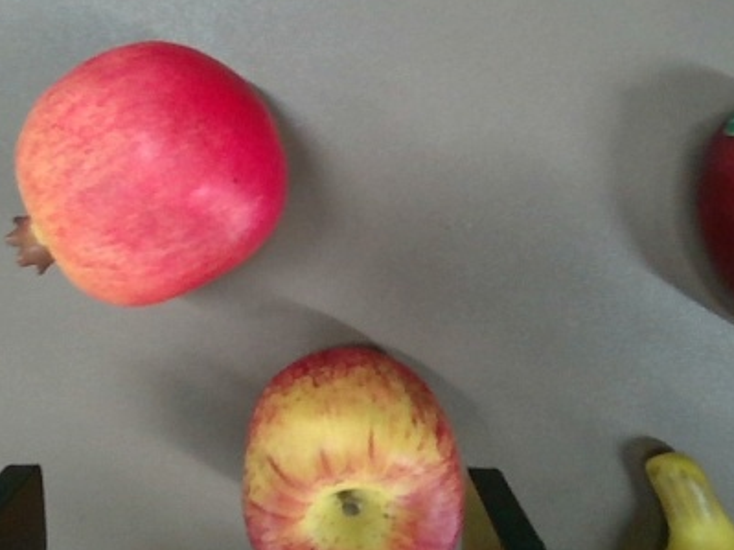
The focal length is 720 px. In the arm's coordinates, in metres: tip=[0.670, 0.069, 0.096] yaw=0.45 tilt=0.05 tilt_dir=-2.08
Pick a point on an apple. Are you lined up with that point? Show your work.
Apple: pixel (350, 477)
Where the gripper would land: (268, 435)
Error right in the image ≈ 0.023 m
Error up in the image ≈ -0.009 m
Image right, in the arm's axes = (cos(yaw), sin(yaw)) = (cos(0.45), sin(0.45)) = (0.900, 0.435)
Image up, in the arm's axes = (-sin(yaw), cos(yaw)) = (-0.435, 0.900)
Move = error right * image right + error up * image up = 0.023 * (0.900, 0.435) + (-0.009) * (-0.435, 0.900) = (0.025, 0.002) m
Goal = tip + move = (0.670, 0.069) + (0.025, 0.002) = (0.695, 0.071) m
Distance to move = sqrt(0.025^2 + 0.002^2) = 0.025 m
Lined up (within 0.02 m)? 0.025 >= 0.02, so no
